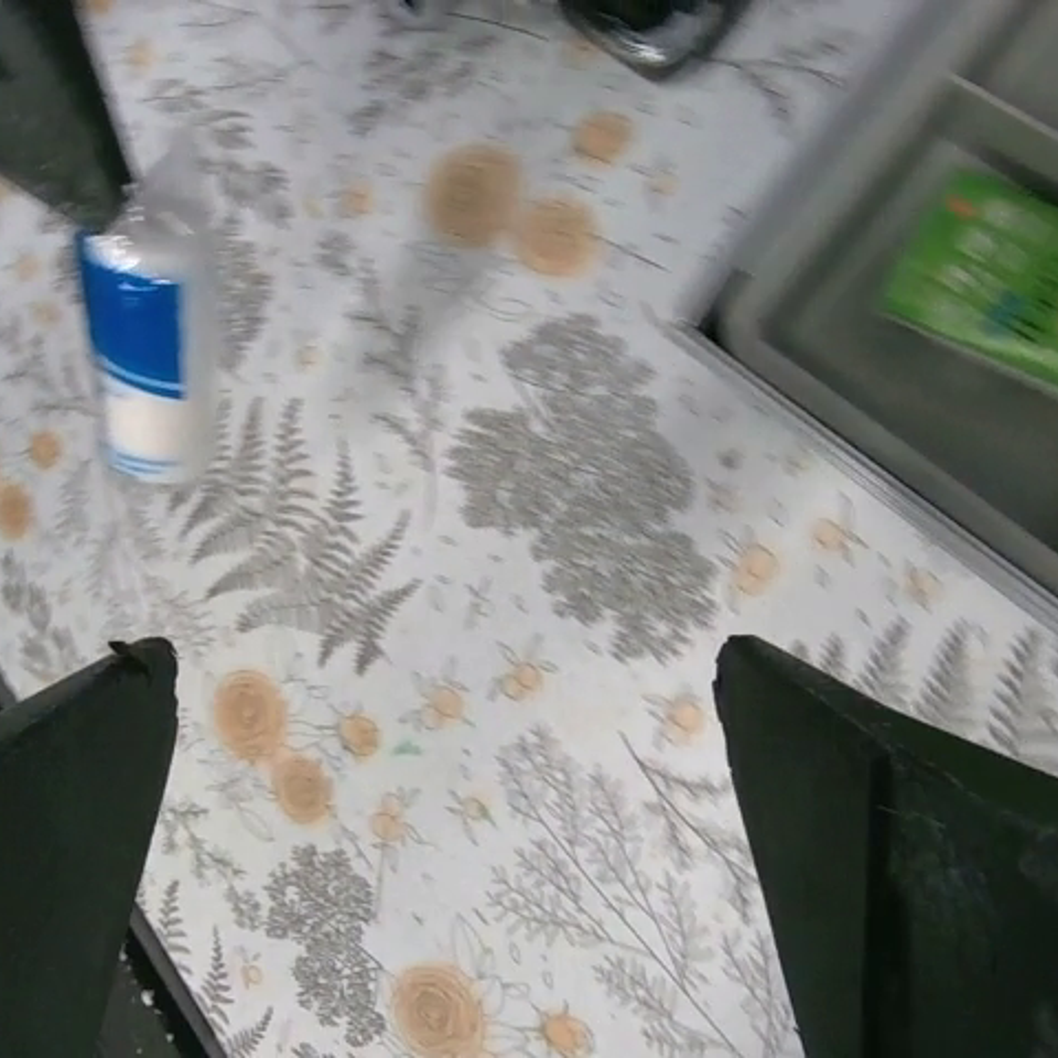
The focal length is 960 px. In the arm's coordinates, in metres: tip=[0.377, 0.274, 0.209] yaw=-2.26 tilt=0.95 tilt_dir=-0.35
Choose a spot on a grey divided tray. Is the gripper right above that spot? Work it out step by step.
Grey divided tray: pixel (1056, 93)
Where the gripper would land: (703, 590)
Gap right in the image ≈ 0.098 m
Gap up in the image ≈ 0.121 m
Image right, in the arm's axes = (cos(yaw), sin(yaw)) = (cos(-2.26), sin(-2.26)) = (-0.636, -0.772)
Image up, in the arm's axes = (-sin(yaw), cos(yaw)) = (0.772, -0.636)
Move = gap right · image right + gap up · image up = 0.098 · (-0.636, -0.772) + 0.121 · (0.772, -0.636) = (0.031, -0.153) m
New position = tip + move = (0.377, 0.274) + (0.031, -0.153) = (0.408, 0.121) m
Length of the move = √(0.031² + (-0.153)²) = 0.156 m
Lined up (within 0.02 m)? 0.156 ≥ 0.02, so no
